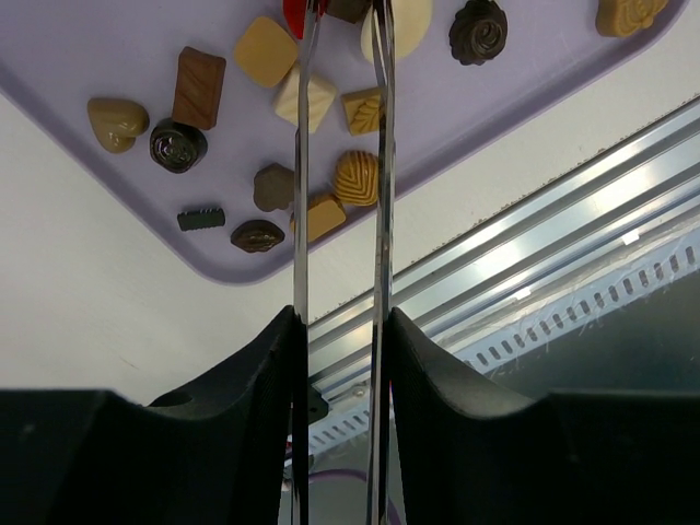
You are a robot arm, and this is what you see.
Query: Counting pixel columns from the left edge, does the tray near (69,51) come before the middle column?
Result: Yes
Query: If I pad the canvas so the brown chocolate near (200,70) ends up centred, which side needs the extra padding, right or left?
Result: Left
